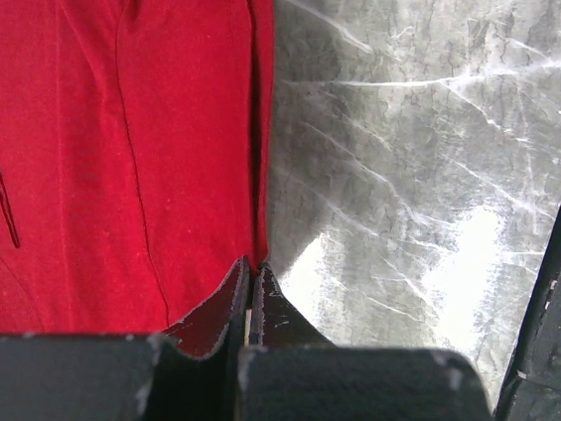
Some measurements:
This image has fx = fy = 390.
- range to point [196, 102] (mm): 232
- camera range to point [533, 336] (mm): 200
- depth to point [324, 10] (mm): 209
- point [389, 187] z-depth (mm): 212
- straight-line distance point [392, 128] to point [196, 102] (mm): 114
